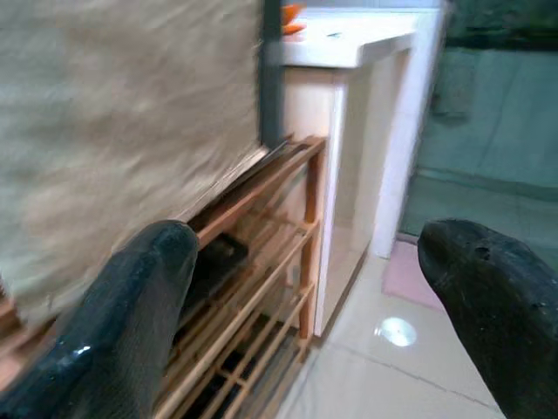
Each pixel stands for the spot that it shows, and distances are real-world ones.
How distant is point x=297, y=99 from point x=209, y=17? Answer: 33 cm.
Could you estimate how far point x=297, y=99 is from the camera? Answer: 63 cm.
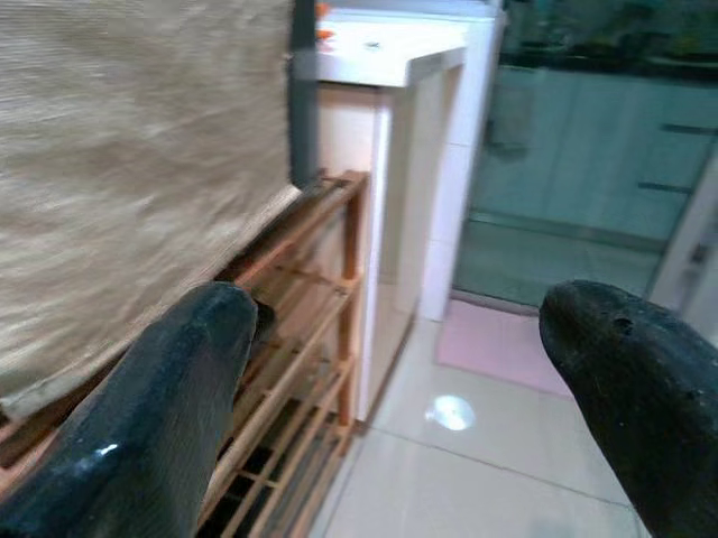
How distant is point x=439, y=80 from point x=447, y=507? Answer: 82 cm.
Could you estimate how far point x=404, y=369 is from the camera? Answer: 109 cm.
